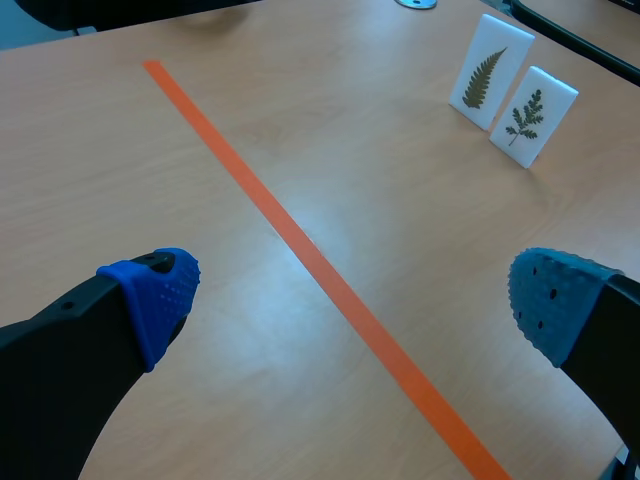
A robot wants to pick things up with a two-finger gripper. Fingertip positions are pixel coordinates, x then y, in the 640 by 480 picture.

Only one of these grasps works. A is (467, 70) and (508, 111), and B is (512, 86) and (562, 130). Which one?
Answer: B

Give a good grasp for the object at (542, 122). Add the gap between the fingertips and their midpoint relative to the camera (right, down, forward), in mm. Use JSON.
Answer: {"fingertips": [[515, 84], [565, 131]], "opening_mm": 76, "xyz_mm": [211, -138, 381]}

